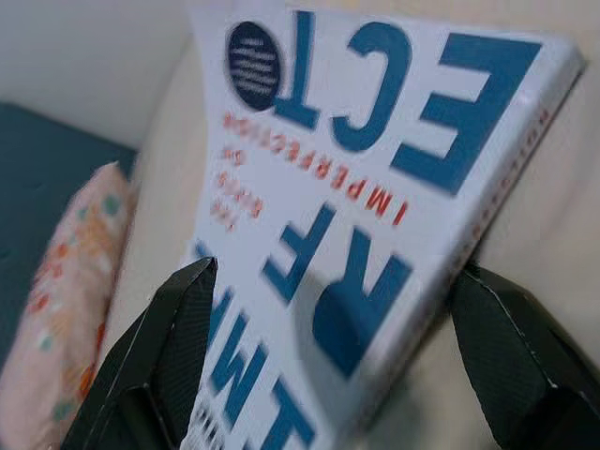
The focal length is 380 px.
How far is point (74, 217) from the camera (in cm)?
80.6
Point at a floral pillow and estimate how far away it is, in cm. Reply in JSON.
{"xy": [47, 379], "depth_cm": 65.3}
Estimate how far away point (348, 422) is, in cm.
10.1
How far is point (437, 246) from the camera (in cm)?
9.2
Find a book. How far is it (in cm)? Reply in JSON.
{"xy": [371, 138], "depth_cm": 11.1}
